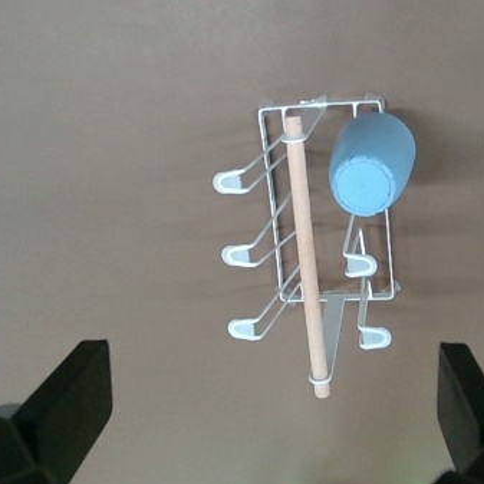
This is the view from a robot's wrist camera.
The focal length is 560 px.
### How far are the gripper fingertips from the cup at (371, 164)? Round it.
29 cm in a straight line.

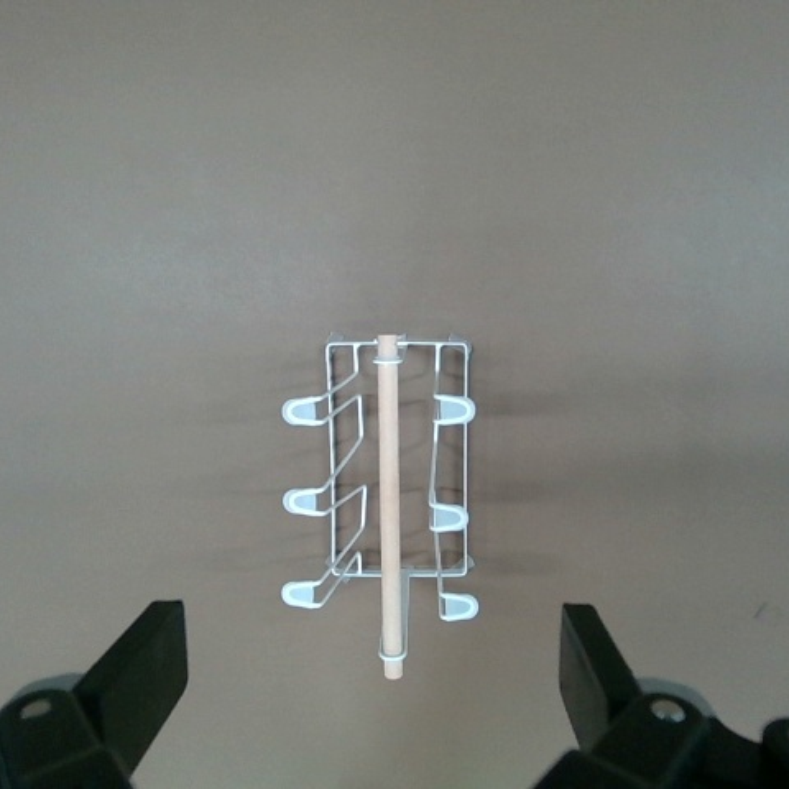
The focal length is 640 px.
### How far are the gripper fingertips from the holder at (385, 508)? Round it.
28 cm in a straight line.

